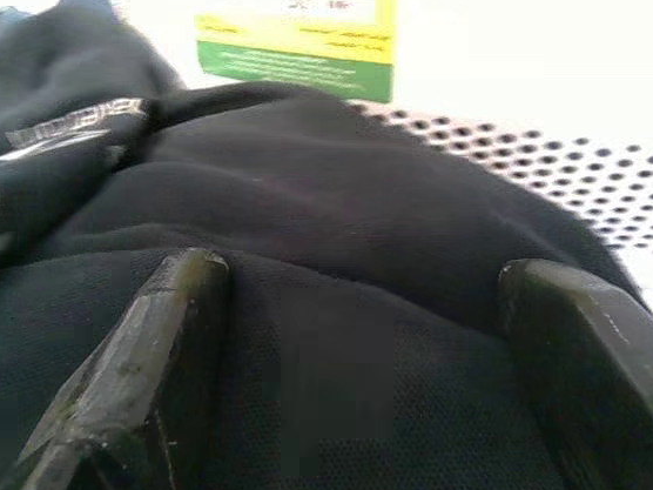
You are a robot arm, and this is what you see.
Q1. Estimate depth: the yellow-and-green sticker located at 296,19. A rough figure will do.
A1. Close to 0.15 metres.

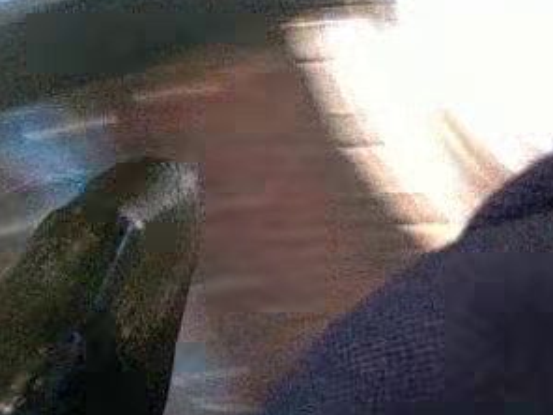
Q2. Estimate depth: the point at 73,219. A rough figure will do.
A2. Close to 0.08 metres.

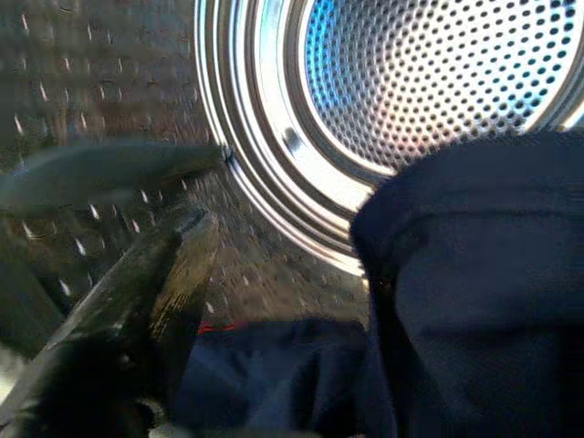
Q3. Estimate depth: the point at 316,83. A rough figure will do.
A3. Close to 0.54 metres.

